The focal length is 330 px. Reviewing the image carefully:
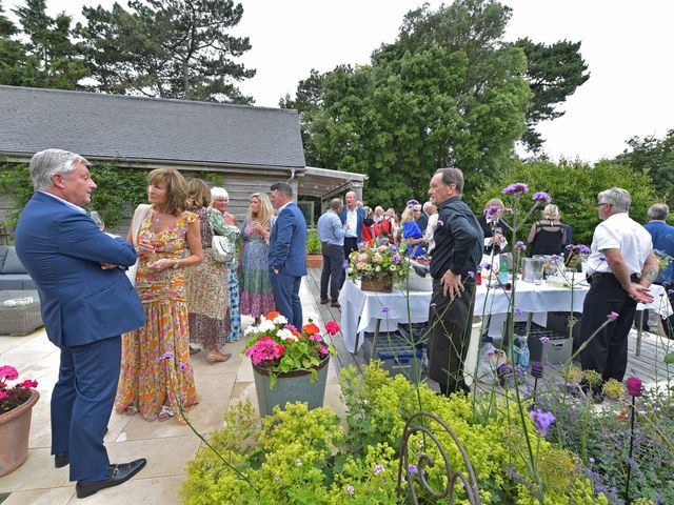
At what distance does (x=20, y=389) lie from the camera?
2127mm

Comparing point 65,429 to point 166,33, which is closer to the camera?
point 65,429

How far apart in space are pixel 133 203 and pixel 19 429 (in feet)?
27.3

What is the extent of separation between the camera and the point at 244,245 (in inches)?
163

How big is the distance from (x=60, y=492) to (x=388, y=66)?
2139cm

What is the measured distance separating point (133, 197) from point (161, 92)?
63.5 feet

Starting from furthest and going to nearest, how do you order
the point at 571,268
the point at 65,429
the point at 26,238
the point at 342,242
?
the point at 342,242 > the point at 571,268 > the point at 65,429 > the point at 26,238

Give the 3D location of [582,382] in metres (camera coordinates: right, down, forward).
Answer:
(2.24, 1.18, 2.97)

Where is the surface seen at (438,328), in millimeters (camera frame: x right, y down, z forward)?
(807, 606, 2598)

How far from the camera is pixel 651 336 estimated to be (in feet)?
14.7

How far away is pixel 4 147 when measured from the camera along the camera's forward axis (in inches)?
328

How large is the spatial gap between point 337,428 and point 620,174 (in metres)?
10.7

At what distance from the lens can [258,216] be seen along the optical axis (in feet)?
13.2

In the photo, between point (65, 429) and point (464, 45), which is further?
point (464, 45)

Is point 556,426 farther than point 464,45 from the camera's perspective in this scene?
No

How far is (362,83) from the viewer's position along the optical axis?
1903 centimetres

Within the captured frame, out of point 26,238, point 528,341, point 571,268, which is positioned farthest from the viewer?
point 528,341

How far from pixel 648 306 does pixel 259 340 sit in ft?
13.6

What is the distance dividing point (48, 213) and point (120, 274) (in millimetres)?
473

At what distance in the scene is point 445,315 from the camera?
253 centimetres

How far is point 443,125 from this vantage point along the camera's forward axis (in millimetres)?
17984

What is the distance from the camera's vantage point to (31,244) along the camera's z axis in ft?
5.16

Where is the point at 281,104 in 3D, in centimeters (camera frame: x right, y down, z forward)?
(-543, -1453, 3212)
